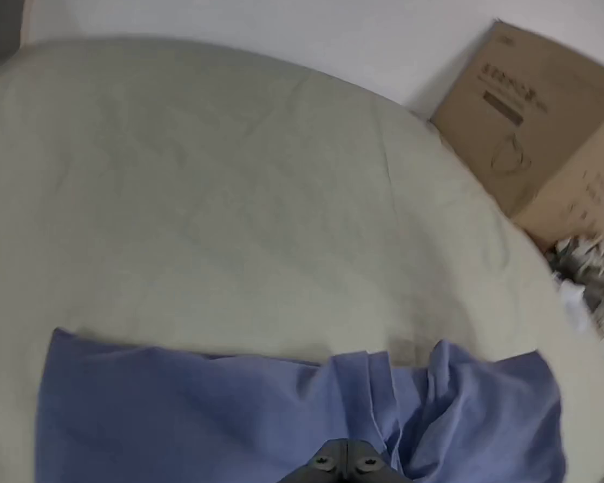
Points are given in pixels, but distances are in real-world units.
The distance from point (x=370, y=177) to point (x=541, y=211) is 52.3 cm.
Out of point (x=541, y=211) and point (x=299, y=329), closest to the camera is point (x=299, y=329).
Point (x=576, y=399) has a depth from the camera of 29.0 cm.
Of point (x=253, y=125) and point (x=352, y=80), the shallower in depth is point (x=253, y=125).
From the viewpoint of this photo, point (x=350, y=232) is 33.8 cm away.
